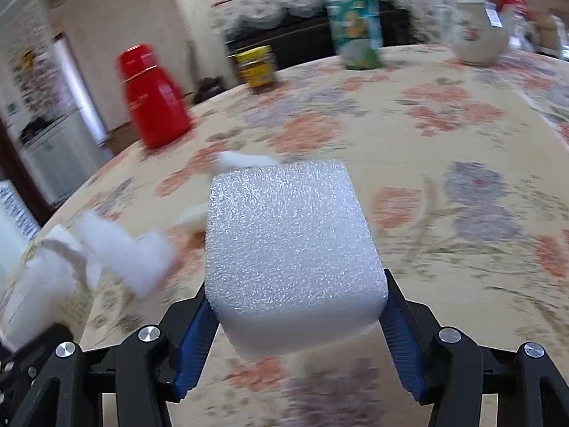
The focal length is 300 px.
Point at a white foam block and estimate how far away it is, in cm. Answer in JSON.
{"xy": [293, 241], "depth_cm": 10.1}
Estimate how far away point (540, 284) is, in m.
0.144
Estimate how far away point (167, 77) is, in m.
0.580
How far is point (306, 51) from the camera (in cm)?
210.6
